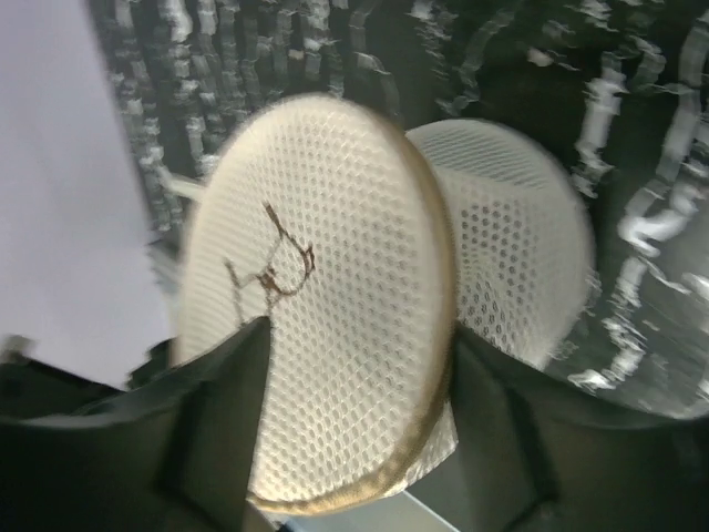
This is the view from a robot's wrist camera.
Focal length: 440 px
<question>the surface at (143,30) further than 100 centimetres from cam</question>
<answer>No.</answer>
